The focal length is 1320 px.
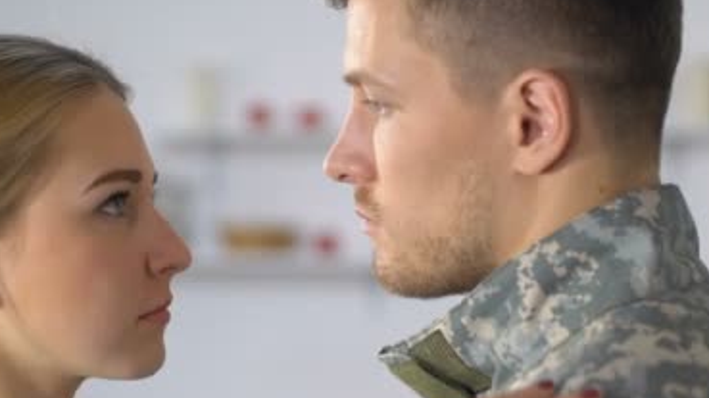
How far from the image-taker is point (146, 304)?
1.65 m

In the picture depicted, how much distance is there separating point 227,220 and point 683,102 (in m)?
1.75

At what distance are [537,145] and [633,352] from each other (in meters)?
0.28

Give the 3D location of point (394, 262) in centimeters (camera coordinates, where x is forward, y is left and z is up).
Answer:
(140, -4, -7)

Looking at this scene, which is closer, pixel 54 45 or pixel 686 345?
pixel 686 345

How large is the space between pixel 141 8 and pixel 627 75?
4015 mm

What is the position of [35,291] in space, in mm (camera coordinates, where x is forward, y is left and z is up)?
(1594, 386, -111)

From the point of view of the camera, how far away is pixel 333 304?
16.5 feet

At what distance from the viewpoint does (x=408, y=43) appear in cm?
137

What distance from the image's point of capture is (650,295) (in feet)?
3.85

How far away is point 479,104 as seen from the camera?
1.33 m

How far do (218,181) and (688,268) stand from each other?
3976mm

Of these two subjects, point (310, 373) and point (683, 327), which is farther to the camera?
point (310, 373)

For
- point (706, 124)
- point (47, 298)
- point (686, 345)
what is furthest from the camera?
point (706, 124)

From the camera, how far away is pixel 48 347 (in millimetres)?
1607

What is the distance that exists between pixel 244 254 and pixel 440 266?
11.7ft

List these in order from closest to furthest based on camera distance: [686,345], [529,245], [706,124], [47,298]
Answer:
[686,345]
[529,245]
[47,298]
[706,124]

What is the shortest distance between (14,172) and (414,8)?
534 mm

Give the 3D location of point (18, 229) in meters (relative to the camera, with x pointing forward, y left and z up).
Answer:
(1.59, 0.41, -0.04)

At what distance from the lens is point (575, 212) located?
129 cm

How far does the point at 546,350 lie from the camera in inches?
47.5

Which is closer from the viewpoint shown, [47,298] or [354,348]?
[47,298]

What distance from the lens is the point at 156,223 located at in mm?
1683
